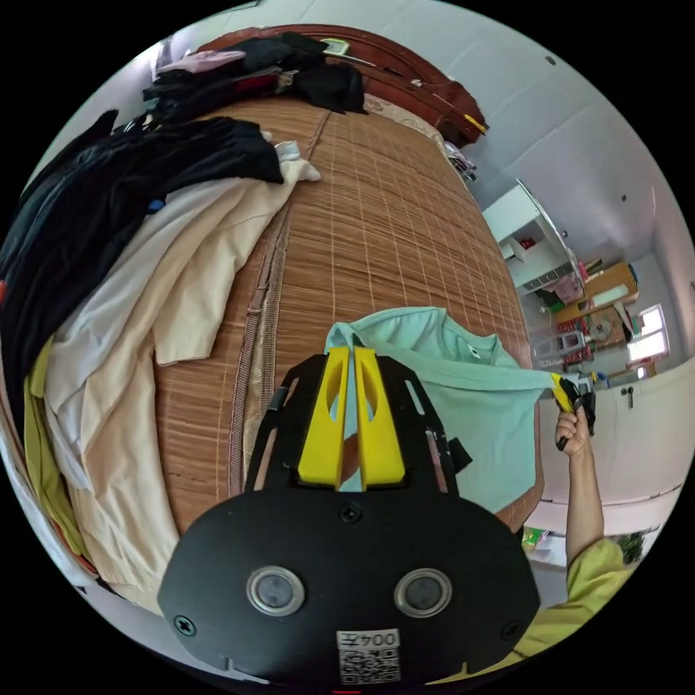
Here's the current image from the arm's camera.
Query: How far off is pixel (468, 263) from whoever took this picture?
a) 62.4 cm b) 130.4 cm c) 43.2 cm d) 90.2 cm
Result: a) 62.4 cm
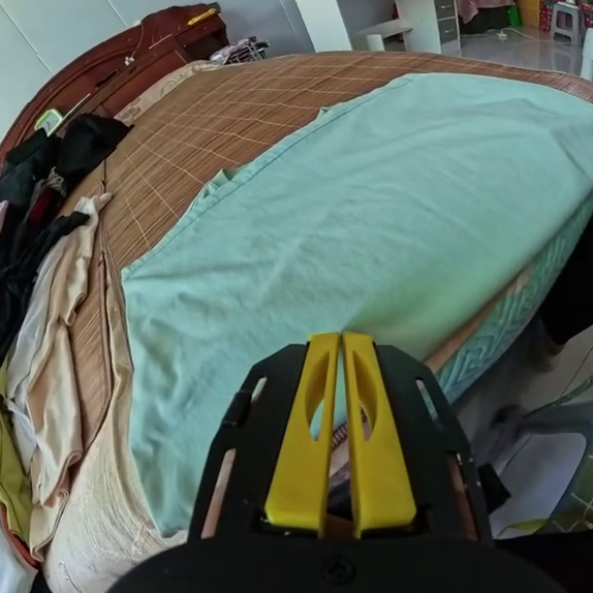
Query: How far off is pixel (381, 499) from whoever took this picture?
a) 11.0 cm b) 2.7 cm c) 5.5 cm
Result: c) 5.5 cm
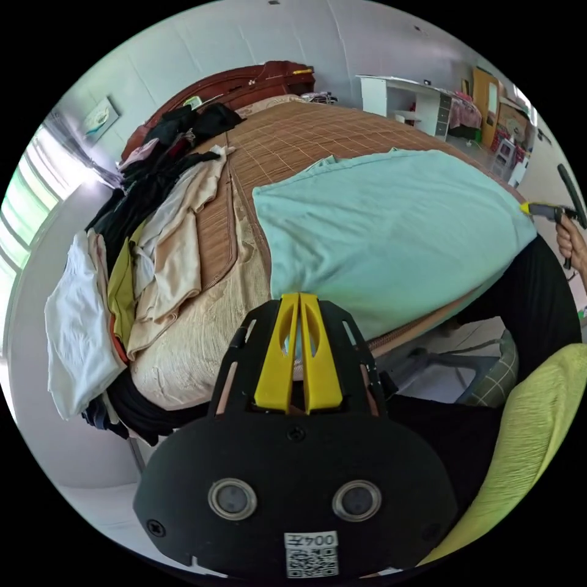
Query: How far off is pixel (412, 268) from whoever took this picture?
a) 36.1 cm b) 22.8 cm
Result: b) 22.8 cm
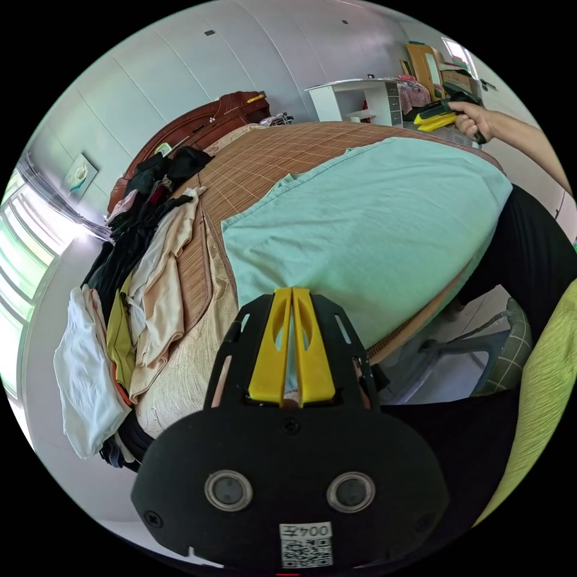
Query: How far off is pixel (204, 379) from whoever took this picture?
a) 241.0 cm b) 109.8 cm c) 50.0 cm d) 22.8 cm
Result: d) 22.8 cm
